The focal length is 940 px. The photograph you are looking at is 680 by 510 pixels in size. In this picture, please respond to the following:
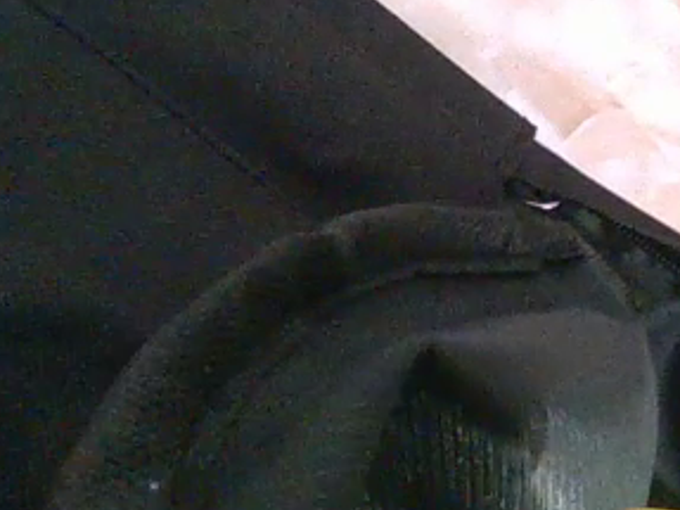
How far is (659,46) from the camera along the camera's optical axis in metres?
0.351

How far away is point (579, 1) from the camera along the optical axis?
34.2 cm

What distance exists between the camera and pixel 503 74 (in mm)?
324

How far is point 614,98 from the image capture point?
339 mm

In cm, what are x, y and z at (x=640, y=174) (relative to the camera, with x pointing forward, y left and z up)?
(33.7, -11.2, 3.0)

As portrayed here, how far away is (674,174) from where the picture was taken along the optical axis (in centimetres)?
34.2

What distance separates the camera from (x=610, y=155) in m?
0.334

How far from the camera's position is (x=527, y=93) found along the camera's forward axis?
1.071 feet

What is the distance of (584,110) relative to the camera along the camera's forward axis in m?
0.333

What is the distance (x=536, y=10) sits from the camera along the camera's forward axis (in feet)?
1.095
